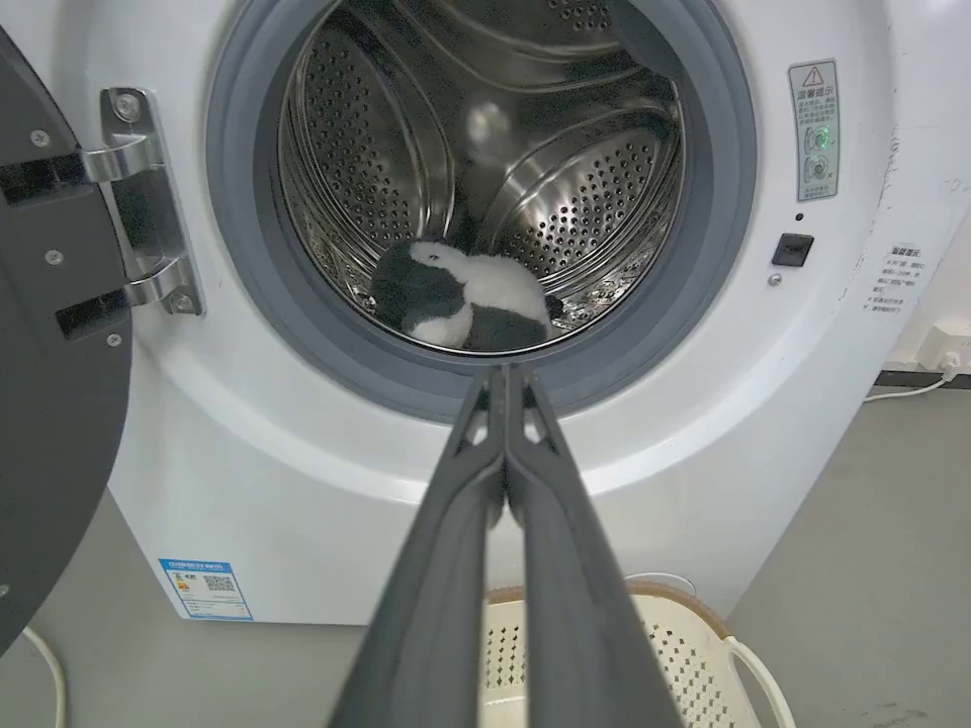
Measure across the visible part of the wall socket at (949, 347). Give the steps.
Physical size ≈ 11.2 cm
Opposite edges: (935, 370), (964, 323)
Size in pixels = √((964 - 935)² + (370 - 323)²) = 55 px
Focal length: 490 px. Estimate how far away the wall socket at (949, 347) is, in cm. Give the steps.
Distance = focal length × physical size / size in pixels = 490 × 11.2 / 55 = 99.8 cm
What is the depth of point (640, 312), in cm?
38.3
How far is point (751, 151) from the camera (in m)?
0.292
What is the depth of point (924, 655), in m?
0.582
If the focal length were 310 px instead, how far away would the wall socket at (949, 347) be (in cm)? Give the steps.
Distance = focal length × physical size / size in pixels = 310 × 11.2 / 55 = 63.1 cm
